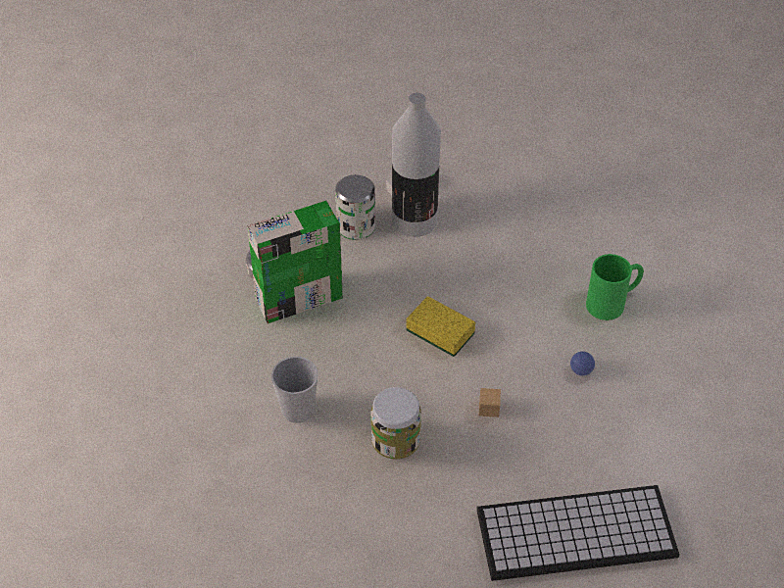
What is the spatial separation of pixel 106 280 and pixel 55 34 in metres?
0.753

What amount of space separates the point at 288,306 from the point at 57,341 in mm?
418

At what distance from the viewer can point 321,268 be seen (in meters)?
2.367

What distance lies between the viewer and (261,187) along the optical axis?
2.642m

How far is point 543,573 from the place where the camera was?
208.3 cm

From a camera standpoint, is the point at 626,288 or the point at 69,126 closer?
the point at 626,288

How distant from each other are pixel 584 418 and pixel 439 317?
317 mm

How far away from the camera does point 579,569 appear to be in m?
2.090

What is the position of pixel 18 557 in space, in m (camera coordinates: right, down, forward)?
(-0.591, 0.416, 2.105)

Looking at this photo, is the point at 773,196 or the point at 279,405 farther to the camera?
the point at 773,196

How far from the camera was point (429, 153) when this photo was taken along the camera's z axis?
2398mm

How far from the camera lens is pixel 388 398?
2182 millimetres

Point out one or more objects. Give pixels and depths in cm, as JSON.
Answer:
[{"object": "can", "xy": [356, 207], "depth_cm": 247.6}, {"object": "bottle", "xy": [416, 170], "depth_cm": 242.0}]

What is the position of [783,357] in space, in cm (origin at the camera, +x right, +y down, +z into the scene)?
(69.6, 11.2, 236.9)

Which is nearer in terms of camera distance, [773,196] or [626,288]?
[626,288]

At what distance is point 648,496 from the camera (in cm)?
216.1

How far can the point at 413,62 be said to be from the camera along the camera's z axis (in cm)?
289.2

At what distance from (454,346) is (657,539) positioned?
1.605ft
